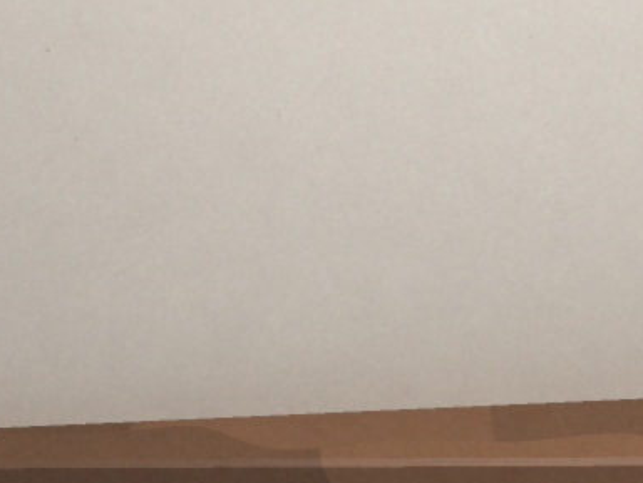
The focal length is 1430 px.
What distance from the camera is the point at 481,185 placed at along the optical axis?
1.563ft

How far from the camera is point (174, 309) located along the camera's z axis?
49.4cm

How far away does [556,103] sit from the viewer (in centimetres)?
46.5

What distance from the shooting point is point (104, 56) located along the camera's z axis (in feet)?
1.509

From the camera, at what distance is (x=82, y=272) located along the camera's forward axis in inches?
19.24

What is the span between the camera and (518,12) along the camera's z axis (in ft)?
1.488

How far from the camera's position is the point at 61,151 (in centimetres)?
47.2

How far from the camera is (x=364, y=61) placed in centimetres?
46.0
